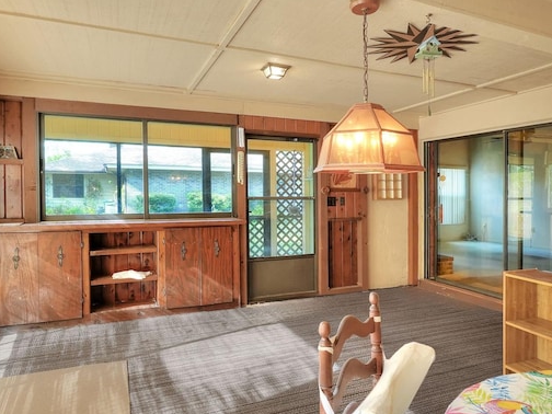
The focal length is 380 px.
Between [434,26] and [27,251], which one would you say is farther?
[27,251]

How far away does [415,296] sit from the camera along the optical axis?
196 inches

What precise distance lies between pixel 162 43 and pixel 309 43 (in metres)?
1.13

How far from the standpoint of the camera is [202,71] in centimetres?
362

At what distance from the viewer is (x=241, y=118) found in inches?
185

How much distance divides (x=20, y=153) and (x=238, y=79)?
234 centimetres

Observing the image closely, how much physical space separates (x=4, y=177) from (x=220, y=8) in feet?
9.75

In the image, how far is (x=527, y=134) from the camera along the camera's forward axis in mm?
4175

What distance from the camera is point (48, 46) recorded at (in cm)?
305

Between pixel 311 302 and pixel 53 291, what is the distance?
9.23 ft

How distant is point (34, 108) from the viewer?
3945 millimetres

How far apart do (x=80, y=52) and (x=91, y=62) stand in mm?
268

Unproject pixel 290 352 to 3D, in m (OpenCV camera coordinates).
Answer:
(0.13, 1.23, 3.23)

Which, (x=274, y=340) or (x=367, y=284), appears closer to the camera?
(x=274, y=340)

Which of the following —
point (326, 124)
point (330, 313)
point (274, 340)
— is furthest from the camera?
point (326, 124)

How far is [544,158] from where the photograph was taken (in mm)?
4025

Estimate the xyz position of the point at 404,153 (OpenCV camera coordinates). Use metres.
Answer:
(0.55, -0.23, 1.59)

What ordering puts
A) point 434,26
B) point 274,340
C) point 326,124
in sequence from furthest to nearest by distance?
point 326,124, point 274,340, point 434,26

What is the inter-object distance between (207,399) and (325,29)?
8.58ft

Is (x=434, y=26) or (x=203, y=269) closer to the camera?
(x=434, y=26)

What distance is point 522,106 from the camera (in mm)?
4072

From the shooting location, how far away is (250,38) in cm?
282

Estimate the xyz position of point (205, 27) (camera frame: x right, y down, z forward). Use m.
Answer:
(-0.49, -1.25, 2.66)
